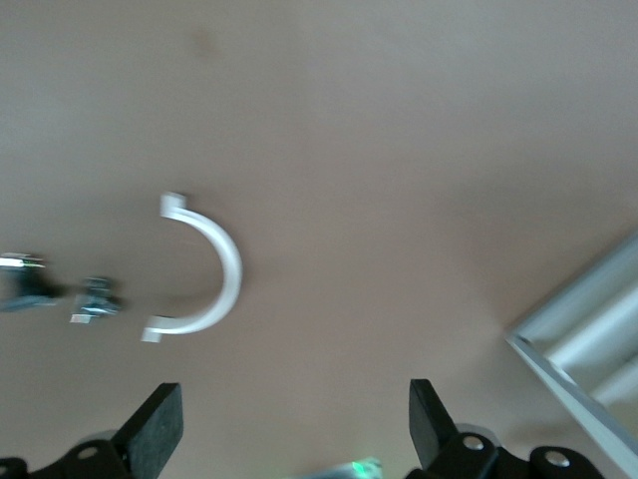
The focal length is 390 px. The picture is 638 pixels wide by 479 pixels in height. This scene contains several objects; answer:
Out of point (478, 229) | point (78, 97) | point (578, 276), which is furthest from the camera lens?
point (578, 276)

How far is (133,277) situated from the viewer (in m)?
0.481

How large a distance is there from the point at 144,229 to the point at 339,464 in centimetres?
48.1

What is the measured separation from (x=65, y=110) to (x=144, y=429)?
0.417 meters

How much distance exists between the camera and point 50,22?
15.07 inches

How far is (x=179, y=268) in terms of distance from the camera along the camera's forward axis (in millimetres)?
485

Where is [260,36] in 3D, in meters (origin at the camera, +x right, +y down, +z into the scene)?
(-0.066, -0.222, 0.411)

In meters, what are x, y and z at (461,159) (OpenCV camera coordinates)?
(0.175, -0.106, 0.485)

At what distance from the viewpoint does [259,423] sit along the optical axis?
58.1 centimetres

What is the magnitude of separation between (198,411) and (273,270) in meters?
0.247

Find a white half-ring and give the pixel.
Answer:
[232, 269]

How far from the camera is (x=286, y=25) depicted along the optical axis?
411 millimetres

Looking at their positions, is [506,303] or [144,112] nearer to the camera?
[144,112]

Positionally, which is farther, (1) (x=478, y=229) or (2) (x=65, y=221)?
(1) (x=478, y=229)

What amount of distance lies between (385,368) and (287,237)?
10.02 inches

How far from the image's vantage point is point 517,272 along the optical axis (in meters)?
0.551

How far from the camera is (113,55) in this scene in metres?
0.399

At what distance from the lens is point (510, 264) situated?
545 millimetres
